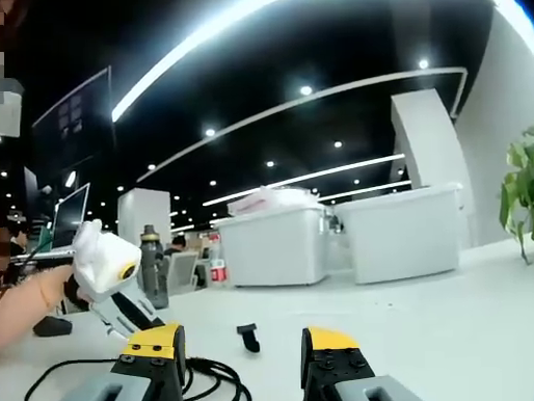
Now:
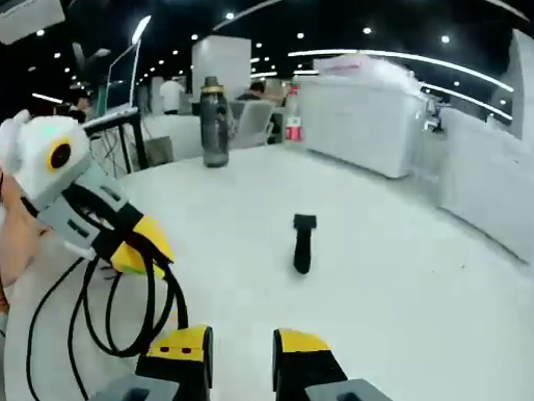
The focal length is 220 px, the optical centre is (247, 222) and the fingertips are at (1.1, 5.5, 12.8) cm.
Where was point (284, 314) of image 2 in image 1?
[251, 377]
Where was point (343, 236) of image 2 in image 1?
[280, 328]
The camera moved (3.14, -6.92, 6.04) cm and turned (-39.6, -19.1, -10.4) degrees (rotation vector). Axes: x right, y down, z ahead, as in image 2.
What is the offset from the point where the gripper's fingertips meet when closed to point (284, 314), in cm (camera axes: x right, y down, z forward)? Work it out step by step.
In image 1: (251, 377)
Lens distortion: too large to triangulate
Depth by eye ≈ 18.3 cm
Right of the camera ≈ 3.3 cm
Down from the camera ≈ 8.2 cm
From the fingertips = (right, down, depth) - fingertips = (3.3, 8.2, 18.3) - (1.1, 5.5, 12.8) = (2.2, 2.7, 5.5) cm
Would closing now pinch that exact spot? no
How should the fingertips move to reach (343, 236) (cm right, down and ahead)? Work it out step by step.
In image 1: (280, 328)
Lens distortion: too large to triangulate
Depth by eye ≈ 28.5 cm
Right of the camera ≈ 13.3 cm
Down from the camera ≈ 1.9 cm
From the fingertips = (right, down, depth) - fingertips = (13.3, 1.9, 28.5) - (1.1, 5.5, 12.8) = (12.2, -3.6, 15.7) cm
Would closing now pinch that exact spot? no
